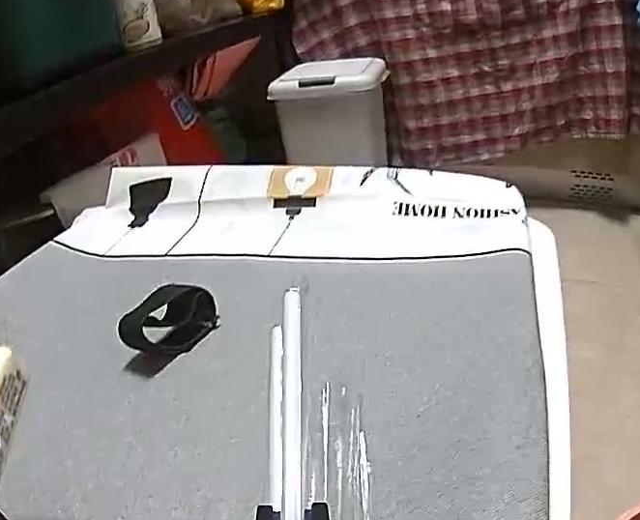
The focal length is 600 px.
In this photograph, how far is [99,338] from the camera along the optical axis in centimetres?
39.7

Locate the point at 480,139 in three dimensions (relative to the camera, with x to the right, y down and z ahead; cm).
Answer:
(32.8, -25.6, 118.2)

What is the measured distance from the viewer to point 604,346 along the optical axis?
2.677 ft

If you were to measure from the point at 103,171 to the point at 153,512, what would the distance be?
22.13 inches

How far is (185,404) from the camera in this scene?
1.063 ft

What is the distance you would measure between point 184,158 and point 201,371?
65.5cm

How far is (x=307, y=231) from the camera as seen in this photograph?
500mm

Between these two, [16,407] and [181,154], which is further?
[181,154]

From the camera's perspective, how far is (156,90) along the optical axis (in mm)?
897

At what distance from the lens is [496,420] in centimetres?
27.1

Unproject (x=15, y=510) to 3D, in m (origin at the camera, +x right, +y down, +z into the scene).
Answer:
(-0.159, 0.125, 0.260)

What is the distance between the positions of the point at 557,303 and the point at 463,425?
0.14m

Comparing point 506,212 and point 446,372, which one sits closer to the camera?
point 446,372

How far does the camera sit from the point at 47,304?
0.45 meters

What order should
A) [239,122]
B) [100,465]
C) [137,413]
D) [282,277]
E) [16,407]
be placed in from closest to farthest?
[16,407]
[100,465]
[137,413]
[282,277]
[239,122]

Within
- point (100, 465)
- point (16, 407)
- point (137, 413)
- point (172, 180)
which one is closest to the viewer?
point (16, 407)

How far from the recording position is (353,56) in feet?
3.91

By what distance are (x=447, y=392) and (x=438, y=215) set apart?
22.3cm

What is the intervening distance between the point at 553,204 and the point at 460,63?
37.8 cm

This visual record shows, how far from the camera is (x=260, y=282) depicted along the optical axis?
43.7cm

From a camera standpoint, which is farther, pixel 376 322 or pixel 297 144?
pixel 297 144

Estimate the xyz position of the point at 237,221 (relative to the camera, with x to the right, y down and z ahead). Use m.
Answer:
(-0.074, -0.035, 0.534)
